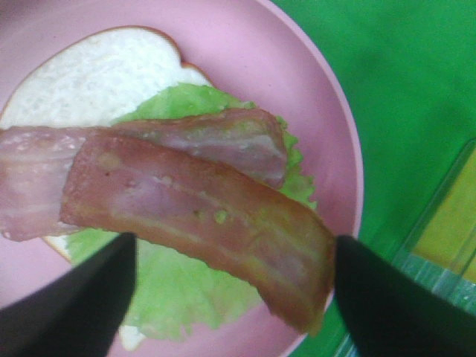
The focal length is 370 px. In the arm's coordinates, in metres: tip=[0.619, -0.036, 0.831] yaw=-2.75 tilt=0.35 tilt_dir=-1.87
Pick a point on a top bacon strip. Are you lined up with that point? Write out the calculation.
Top bacon strip: pixel (201, 216)
Going straight down, the gripper lands at: (238, 261)
Gap right in the picture ≈ -0.010 m
Gap up in the picture ≈ 0.014 m
Picture right, in the arm's axes = (cos(yaw), sin(yaw)) = (cos(-2.75), sin(-2.75)) = (-0.924, -0.382)
Picture up, in the arm's axes = (-sin(yaw), cos(yaw)) = (0.382, -0.924)
Move = gap right × picture right + gap up × picture up = -0.010 × (-0.924, -0.382) + 0.014 × (0.382, -0.924) = (0.015, -0.009) m
Target = tip + move = (0.619, -0.036) + (0.015, -0.009) = (0.634, -0.045) m
Length of the move = √(0.015² + (-0.009)²) = 0.017 m
Lined up (within 0.02 m)? 0.017 < 0.02, so yes
